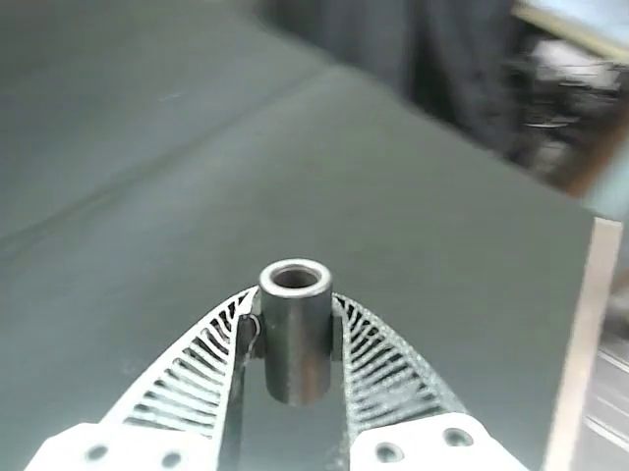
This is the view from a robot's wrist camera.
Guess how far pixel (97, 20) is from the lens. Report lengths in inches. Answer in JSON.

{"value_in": 18}

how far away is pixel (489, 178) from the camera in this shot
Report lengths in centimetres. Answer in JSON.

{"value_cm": 38}

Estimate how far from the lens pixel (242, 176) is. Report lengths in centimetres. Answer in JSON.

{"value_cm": 33}

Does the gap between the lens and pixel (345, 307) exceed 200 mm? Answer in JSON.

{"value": false}

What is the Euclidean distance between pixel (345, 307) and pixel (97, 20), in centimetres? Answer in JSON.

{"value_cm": 46}

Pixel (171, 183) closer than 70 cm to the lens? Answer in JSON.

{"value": true}

